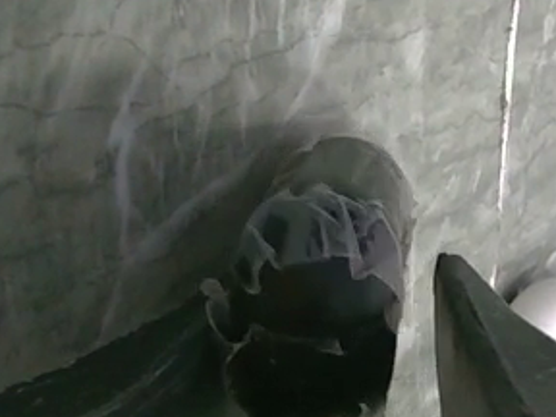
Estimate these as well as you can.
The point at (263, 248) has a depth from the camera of 106 millimetres.
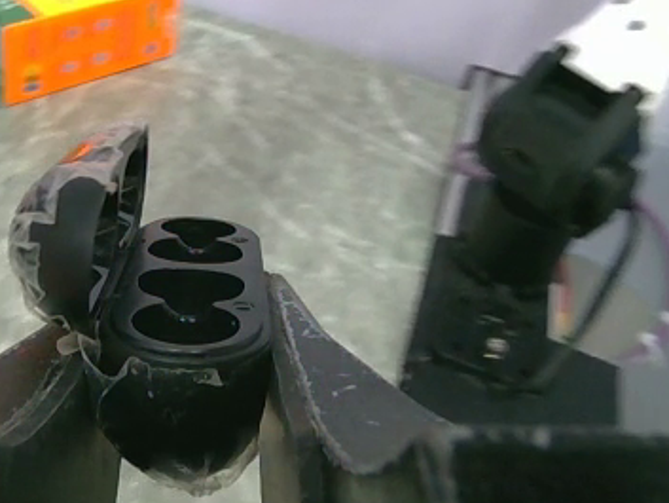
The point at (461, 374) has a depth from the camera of 450 millimetres.
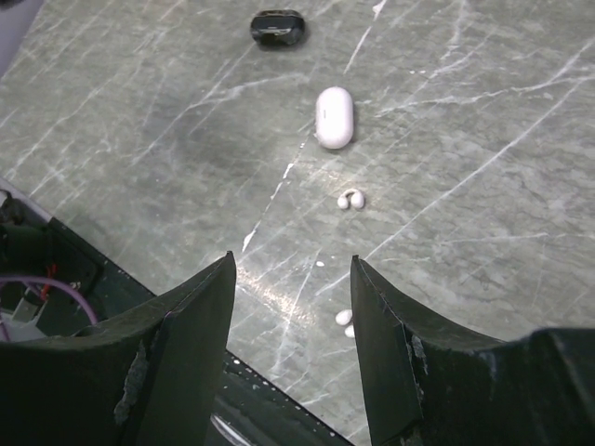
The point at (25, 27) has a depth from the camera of 588 millimetres.
